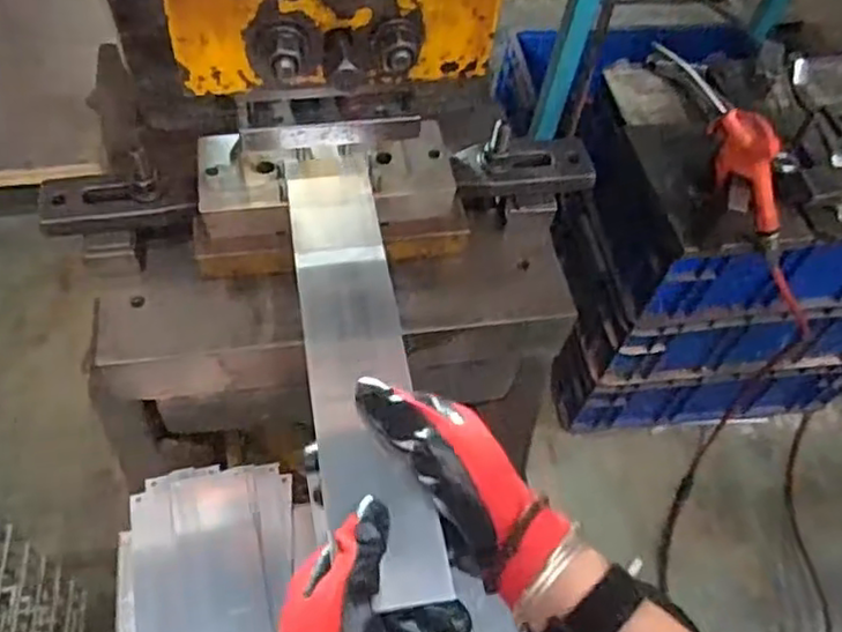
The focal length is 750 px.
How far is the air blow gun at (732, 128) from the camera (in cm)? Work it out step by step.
Opposite edges: (682, 58), (770, 249)
Actual size ≈ 21.6 cm
Size in pixels = √((770 − 682)² + (249 − 58)²) = 210 px
Distance from the camera = focal length × actual size ÷ size in pixels = 750 × 21.6 ÷ 210 = 77.1 cm
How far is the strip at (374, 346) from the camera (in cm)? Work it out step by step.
Opposite edges: (311, 162), (400, 608)
Actual size ≈ 28.7 cm
Size in pixels = √((400 − 311)² + (608 − 162)²) = 455 px
Distance from the camera = focal length × actual size ÷ size in pixels = 750 × 28.7 ÷ 455 = 47.3 cm
